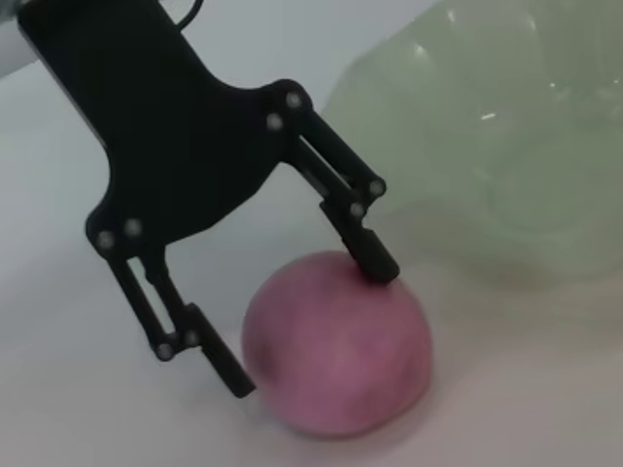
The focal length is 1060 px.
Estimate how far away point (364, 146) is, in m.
0.478
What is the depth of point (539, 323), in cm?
39.9
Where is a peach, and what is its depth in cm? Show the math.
Position in the image: (346, 348)
Opposite edges: (295, 260), (379, 428)
Apparent span = sqrt((379 - 295)**2 + (428 - 260)**2) = 188 px
Actual span ~ 6.4 cm
Distance from the camera = focal length * actual span / apparent span = 1060 * 6.4 / 188 = 36.1 cm
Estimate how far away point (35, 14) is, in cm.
34.0
